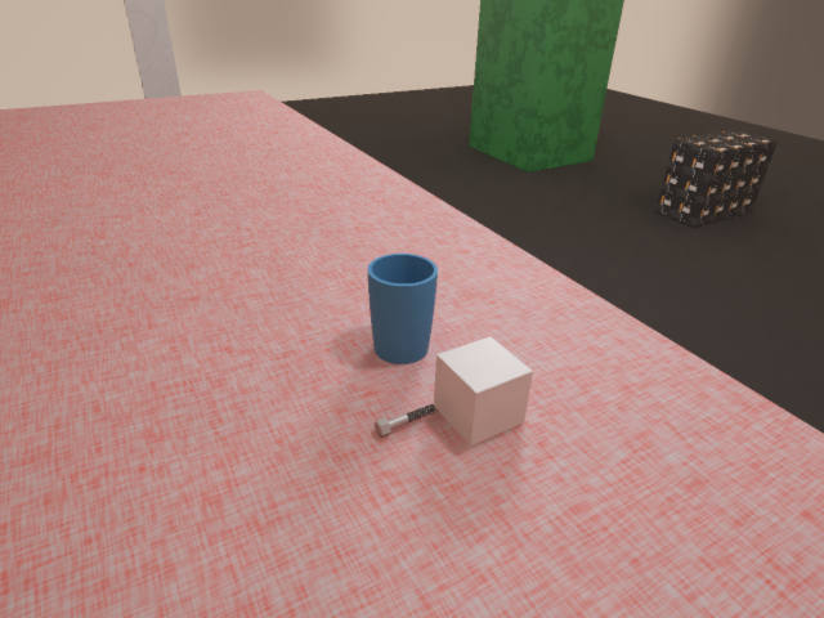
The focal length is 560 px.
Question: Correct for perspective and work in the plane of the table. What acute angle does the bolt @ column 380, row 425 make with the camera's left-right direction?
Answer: Roughly 30 degrees

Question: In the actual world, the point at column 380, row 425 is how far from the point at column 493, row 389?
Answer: Roughly 9 cm

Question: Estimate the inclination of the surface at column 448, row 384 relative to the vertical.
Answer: Roughly 0 degrees

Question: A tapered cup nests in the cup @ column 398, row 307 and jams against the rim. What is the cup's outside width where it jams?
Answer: Roughly 5 cm

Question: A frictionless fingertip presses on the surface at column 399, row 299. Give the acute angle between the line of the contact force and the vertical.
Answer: Roughly 88 degrees

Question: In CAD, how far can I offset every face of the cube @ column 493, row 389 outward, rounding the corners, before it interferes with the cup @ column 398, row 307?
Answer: Roughly 5 cm

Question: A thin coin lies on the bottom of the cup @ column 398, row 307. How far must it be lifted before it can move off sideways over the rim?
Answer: Roughly 8 cm

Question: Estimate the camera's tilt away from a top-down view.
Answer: Roughly 58 degrees

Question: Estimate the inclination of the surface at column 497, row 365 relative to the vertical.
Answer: Roughly 90 degrees

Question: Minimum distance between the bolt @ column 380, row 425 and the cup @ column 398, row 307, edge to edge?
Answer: Roughly 6 cm

